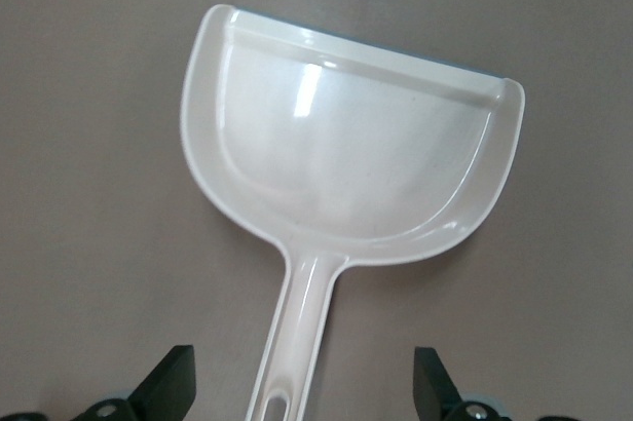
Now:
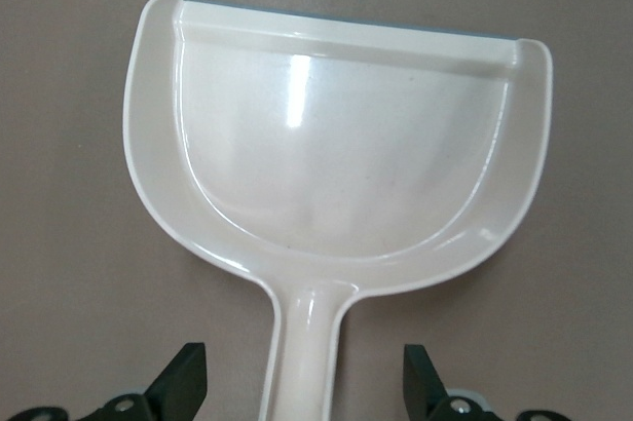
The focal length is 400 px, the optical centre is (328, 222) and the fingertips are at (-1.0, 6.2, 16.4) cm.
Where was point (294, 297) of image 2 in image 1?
[300, 261]
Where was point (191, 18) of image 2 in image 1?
[241, 25]
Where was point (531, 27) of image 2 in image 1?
[516, 69]
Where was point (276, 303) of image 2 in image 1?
[288, 263]
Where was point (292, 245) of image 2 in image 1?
[300, 222]
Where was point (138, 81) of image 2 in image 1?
[196, 74]
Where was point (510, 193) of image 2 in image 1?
[479, 200]
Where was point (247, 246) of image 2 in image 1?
[265, 218]
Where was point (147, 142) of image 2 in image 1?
[197, 123]
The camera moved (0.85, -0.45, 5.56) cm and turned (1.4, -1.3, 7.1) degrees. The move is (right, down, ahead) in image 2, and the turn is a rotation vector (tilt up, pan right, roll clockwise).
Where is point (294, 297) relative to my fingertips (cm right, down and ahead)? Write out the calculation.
Same point in image 1: (300, 261)
Lens distortion: small
Corrected for the turn = (300, 261) rotated by (-1.4, 1.3, -7.1) degrees = (315, 273)
Parallax in y = 273 - 297 = -24 px
Pixels from centre = 273 - 222 = 51 px
Depth = (focal length × move down - pixels from centre × move ahead) / parallax = (400 × (-0.45) - 51 × 5.56) / (-24) = (-180 - 283.56) / (-24) = -463.56 / (-24) = 19.3 cm
Right of the camera = (x - centre x) × depth / focal length = (294 - 328) × 19.3 / 400 = -1.6 cm
Down from the camera = (y - centre y) × depth / focal length = (297 - 222) × 19.3 / 400 = 3.6 cm
Offset = (right, down, depth) - fingertips = (-1.6, 3.6, 19.3) - (-1.0, 6.2, 16.4) = (-0.6, -2.6, 2.9) cm
Between the fingers? no
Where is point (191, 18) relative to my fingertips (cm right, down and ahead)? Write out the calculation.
Same point in image 1: (241, 25)
Lens distortion: small
Corrected for the turn = (241, 25) rotated by (-1.4, 1.3, -7.1) degrees = (229, 49)
Parallax in x = 229 - 191 = 38 px
Pixels from centre = 229 - 328 = -99 px
Depth = (focal length × move right - pixels from centre × move ahead) / parallax = (400 × 0.85 - (-99) × 5.56) / 38 = (340 - (-550.44)) / 38 = 890.44 / 38 = 23.4 cm
Right of the camera = (x - centre x) × depth / focal length = (191 - 328) × 23.4 / 400 = -8.0 cm
Down from the camera = (y - centre y) × depth / focal length = (18 - 222) × 23.4 / 400 = -11.9 cm
Offset = (right, down, depth) - fingertips = (-8.0, -11.9, 23.4) - (-1.0, 6.2, 16.4) = (-7.0, -18.1, 7.0) cm
Between the fingers? no
